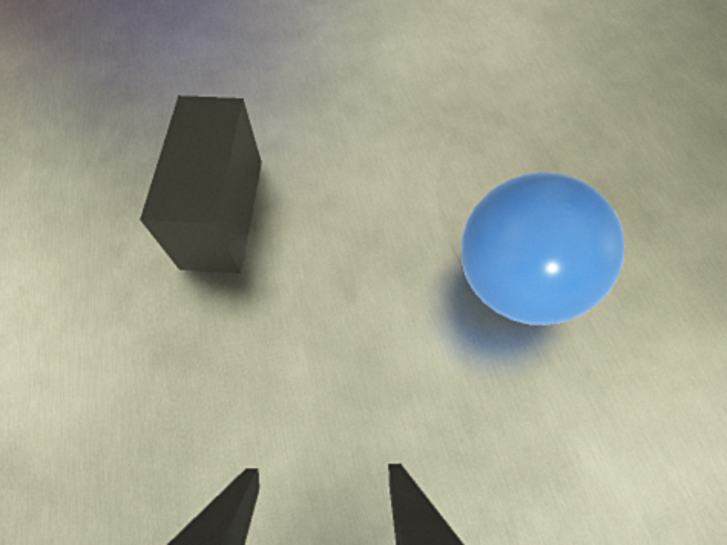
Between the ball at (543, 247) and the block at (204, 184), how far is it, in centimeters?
13
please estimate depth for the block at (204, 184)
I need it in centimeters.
19
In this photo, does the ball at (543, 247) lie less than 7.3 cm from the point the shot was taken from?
No.
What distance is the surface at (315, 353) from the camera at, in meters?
0.21
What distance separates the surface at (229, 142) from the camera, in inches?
8
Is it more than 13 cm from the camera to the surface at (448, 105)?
Yes.
